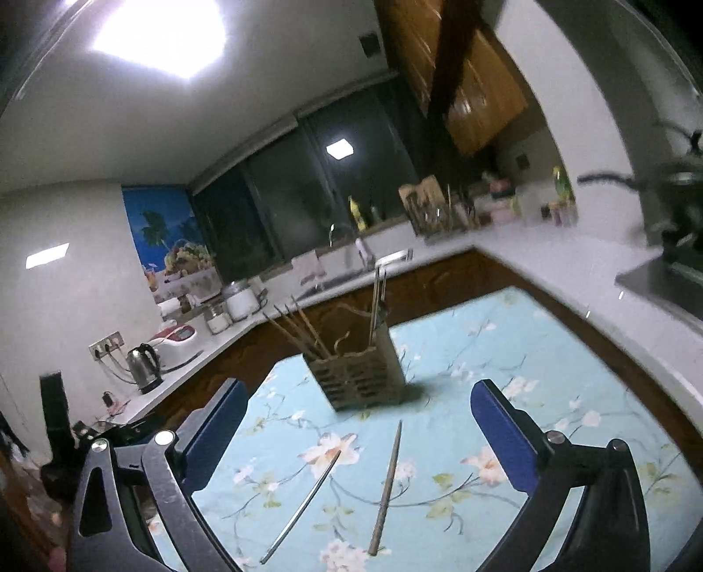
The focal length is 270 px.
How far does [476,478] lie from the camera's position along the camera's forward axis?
0.24 metres

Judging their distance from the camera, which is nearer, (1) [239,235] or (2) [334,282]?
(2) [334,282]

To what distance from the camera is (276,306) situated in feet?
6.36

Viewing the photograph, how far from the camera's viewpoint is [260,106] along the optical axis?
5.256ft

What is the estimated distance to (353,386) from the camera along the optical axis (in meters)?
0.47

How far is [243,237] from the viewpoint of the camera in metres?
2.36

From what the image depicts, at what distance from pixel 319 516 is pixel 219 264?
2.67m

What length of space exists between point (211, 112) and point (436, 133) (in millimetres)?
1714

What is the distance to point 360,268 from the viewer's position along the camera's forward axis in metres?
1.96

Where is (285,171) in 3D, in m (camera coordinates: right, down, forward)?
(-0.625, -1.137, 2.122)

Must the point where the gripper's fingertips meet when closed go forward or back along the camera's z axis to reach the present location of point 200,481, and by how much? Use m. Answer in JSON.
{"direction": "back", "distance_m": 0.068}

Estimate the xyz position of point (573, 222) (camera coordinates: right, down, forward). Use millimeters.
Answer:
(821, -300, 752)

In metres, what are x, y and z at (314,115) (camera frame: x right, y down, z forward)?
(-0.368, -1.595, 1.908)

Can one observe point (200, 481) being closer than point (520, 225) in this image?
Yes

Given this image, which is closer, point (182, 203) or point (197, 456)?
point (197, 456)

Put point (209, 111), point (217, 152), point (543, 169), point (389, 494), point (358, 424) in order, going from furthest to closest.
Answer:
point (217, 152) > point (209, 111) > point (543, 169) > point (358, 424) > point (389, 494)

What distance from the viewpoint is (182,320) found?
171.5 centimetres

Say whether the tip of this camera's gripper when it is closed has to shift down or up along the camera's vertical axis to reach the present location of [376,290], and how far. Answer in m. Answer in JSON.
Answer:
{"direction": "up", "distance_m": 0.055}

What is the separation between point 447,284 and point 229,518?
1.38 meters

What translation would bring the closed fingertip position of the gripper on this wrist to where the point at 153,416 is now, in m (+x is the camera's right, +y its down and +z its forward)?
(-0.201, 0.076, 0.062)

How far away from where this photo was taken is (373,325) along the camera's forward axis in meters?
0.44

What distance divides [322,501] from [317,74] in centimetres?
229.6

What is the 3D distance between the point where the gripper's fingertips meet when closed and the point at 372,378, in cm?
33.6

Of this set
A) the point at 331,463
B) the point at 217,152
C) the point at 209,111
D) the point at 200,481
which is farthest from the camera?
the point at 217,152

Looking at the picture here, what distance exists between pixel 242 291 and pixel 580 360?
211.6 cm

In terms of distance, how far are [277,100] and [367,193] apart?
1087 millimetres

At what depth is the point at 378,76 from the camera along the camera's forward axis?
1657 mm
